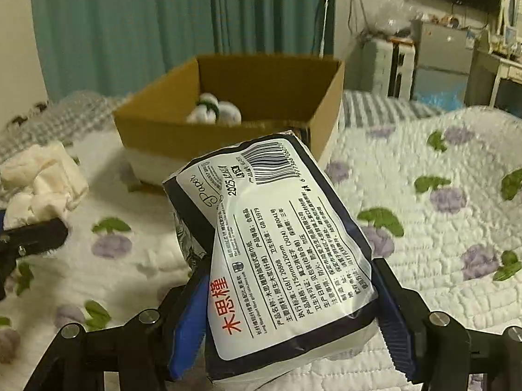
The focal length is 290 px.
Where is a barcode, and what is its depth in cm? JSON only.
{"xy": [267, 159], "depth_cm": 13.9}
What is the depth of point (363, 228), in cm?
26.9
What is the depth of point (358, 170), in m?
0.34
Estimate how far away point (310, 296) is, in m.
0.10
